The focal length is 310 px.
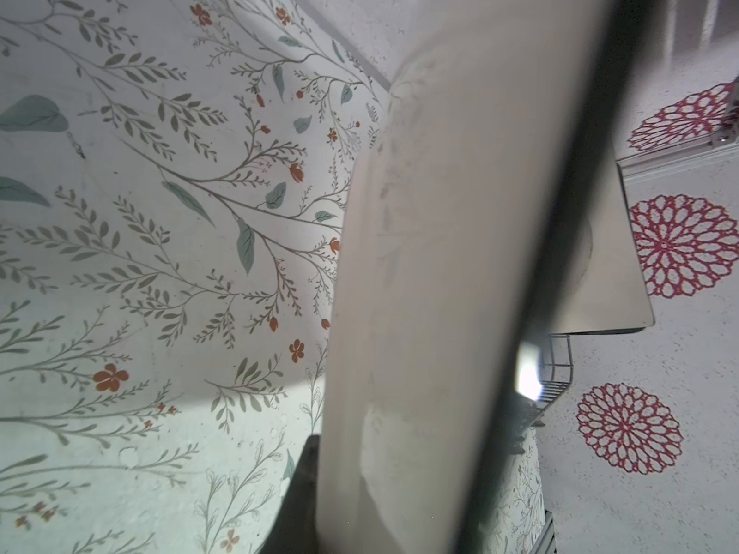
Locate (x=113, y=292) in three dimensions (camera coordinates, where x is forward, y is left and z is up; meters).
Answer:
(0.166, 0.146, -0.008)

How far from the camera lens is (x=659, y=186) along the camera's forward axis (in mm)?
733

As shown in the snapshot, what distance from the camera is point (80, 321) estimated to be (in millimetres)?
153

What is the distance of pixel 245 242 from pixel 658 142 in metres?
0.869

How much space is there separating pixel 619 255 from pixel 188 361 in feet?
1.407

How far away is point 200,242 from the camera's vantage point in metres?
0.207

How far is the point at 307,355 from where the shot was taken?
10.53 inches

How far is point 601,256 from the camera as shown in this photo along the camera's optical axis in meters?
0.370

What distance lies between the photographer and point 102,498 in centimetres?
15.3

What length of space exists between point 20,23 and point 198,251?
0.459 ft

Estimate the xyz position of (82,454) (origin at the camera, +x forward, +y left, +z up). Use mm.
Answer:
(149, 148, -86)

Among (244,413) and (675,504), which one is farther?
(675,504)

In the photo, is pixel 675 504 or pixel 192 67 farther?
pixel 675 504

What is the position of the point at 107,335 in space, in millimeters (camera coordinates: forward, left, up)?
(162, 146, -30)

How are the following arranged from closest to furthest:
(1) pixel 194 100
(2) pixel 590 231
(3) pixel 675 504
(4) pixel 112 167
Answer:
1. (4) pixel 112 167
2. (1) pixel 194 100
3. (2) pixel 590 231
4. (3) pixel 675 504

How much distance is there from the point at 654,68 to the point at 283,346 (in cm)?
66.0

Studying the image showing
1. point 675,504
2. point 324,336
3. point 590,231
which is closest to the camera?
point 324,336

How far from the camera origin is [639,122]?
625 mm

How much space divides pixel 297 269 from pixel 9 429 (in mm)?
187

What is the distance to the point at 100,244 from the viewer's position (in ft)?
0.537

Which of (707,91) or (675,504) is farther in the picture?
(675,504)

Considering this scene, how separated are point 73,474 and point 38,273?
97mm

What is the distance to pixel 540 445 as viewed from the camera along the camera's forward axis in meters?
0.820
